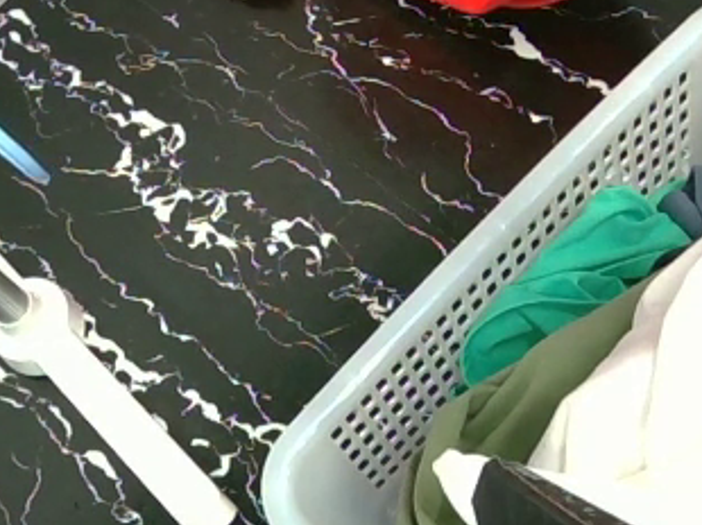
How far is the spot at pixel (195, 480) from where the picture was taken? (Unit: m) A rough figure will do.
0.48 m.
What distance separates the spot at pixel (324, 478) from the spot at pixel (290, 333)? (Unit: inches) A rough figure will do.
5 in.
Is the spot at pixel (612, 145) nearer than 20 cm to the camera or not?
No.
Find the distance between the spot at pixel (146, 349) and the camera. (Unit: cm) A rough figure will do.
54 cm.
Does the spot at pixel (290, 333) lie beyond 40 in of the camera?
No.
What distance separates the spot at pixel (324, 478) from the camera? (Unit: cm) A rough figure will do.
41 cm.
